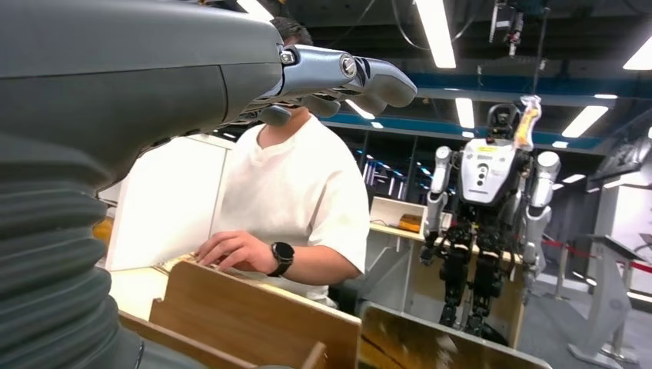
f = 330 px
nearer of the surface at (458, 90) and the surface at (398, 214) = surface at (398, 214)
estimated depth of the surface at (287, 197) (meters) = 0.82
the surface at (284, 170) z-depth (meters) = 0.84
